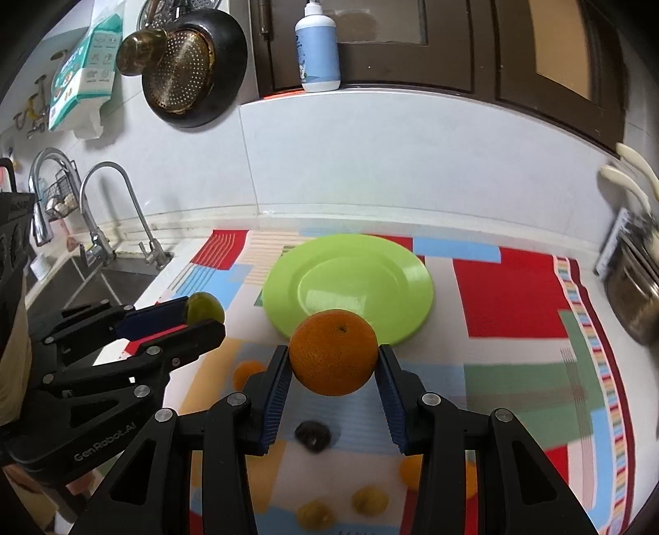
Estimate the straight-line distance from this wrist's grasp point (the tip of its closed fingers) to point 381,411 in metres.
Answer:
0.126

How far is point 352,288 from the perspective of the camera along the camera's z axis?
0.331m

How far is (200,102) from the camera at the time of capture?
271mm

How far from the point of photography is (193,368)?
25.4cm

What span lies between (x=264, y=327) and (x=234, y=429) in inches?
9.64

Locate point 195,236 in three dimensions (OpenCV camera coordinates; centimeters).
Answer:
(-29.8, -10.0, 48.4)

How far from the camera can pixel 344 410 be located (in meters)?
0.217

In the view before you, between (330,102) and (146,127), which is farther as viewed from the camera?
(146,127)

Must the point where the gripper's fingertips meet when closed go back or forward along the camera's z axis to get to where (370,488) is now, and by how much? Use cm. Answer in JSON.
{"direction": "forward", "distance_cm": 2.1}

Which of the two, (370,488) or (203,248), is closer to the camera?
(370,488)

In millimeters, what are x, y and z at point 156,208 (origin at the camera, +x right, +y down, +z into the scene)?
(-415, -176, 470)

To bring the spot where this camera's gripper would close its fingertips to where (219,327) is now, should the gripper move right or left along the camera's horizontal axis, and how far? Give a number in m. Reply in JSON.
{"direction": "left", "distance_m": 0.066}

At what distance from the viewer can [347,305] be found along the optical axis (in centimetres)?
31.1

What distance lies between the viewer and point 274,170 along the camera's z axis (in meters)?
0.378

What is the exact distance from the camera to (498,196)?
1.067 feet

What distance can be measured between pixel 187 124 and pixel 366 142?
11.85 inches

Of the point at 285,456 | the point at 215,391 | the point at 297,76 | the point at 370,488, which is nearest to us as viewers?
the point at 370,488

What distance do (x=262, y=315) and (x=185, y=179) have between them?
332 mm

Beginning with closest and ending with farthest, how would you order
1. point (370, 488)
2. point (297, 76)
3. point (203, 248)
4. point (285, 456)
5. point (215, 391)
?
point (370, 488) < point (285, 456) < point (215, 391) < point (297, 76) < point (203, 248)

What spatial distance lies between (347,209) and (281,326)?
0.227 metres

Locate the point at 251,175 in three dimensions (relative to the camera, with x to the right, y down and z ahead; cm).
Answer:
(-14.1, -18.5, 39.0)

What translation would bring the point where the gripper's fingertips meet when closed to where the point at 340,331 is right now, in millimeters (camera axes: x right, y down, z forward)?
(2, -16, -24)

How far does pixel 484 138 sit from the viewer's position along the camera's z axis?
27.2cm

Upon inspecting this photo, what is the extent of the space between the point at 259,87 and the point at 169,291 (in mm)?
377

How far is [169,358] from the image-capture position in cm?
9.2

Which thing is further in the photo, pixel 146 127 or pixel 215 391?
pixel 146 127

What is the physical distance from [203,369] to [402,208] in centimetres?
36.4
